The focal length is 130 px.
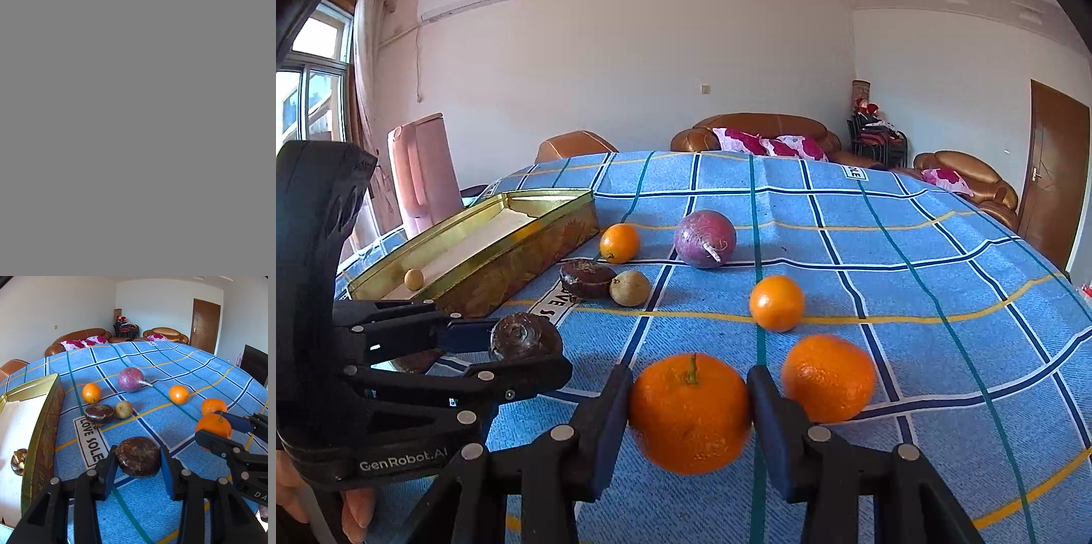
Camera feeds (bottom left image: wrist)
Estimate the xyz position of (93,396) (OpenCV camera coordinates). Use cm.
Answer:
(-7.1, -2.3, 21.0)

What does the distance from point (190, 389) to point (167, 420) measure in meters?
0.121

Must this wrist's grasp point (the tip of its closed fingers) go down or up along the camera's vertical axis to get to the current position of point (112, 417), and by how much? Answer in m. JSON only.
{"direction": "up", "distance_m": 0.032}

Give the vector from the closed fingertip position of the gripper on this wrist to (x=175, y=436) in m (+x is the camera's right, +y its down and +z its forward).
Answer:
(0.052, -0.006, 0.034)

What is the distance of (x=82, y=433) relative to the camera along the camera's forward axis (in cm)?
16.6

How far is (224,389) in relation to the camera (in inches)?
10.60

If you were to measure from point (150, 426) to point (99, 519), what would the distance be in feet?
0.449

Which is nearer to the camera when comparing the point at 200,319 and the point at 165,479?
the point at 165,479

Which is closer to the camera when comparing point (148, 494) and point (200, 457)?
point (148, 494)

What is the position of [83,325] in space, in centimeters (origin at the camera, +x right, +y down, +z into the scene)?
(-130.3, -219.9, 251.4)

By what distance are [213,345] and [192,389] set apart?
425.8 centimetres

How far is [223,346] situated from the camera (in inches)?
103.89

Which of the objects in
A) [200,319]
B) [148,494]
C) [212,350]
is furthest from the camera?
[212,350]

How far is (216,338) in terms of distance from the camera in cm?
289.3

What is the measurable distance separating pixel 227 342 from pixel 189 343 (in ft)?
4.193

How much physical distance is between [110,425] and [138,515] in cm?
12.4

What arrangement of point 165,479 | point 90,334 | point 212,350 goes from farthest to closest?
1. point 212,350
2. point 90,334
3. point 165,479

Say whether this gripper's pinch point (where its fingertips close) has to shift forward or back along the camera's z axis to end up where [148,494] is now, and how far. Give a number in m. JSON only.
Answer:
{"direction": "back", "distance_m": 0.024}

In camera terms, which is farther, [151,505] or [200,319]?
[200,319]

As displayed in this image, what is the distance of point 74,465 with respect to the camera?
0.417ft

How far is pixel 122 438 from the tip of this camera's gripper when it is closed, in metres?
0.038

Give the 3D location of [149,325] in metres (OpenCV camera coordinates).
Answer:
(0.483, -2.753, 3.384)

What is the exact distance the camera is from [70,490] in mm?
60

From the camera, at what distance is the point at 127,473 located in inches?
3.56

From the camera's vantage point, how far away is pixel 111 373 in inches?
12.26

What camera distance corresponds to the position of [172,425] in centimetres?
17.7

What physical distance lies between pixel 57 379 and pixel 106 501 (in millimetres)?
222
